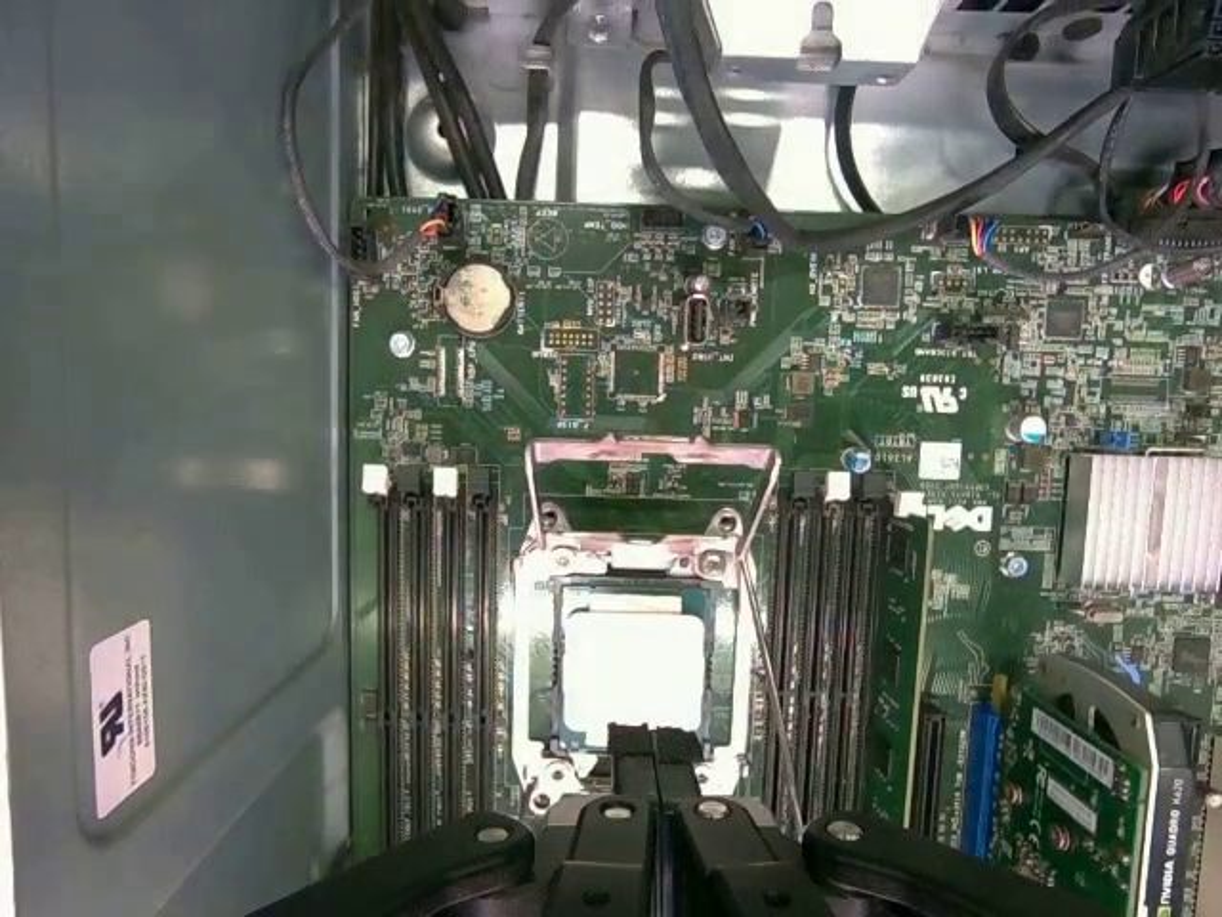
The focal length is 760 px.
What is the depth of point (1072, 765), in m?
0.201
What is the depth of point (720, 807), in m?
0.116
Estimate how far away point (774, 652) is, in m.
0.244
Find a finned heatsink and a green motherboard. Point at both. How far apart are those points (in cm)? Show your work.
Finned heatsink: pixel (1142, 514), depth ≈ 23.5 cm
Green motherboard: pixel (863, 425), depth ≈ 23.9 cm
Difference in the image plane ≈ 9.1 cm
Depth difference = 23.9 − 23.5 = 0.4 cm
Distance = √(difference in the image plane² + depth difference²) = √(9.1² + 0.4²) = 9.1 cm
